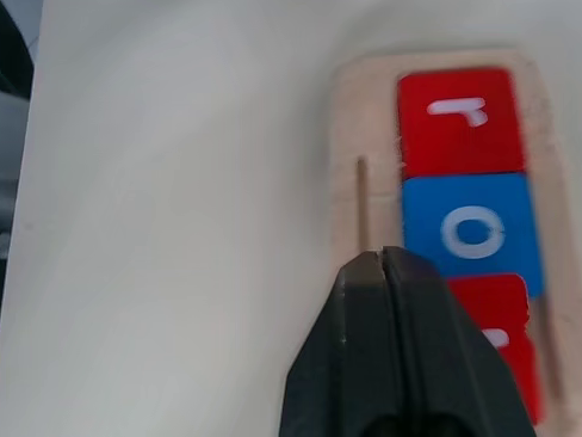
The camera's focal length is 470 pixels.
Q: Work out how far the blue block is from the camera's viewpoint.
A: It's roughly 10.9 centimetres from the lens.
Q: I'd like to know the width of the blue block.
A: The blue block: about 3.1 centimetres.
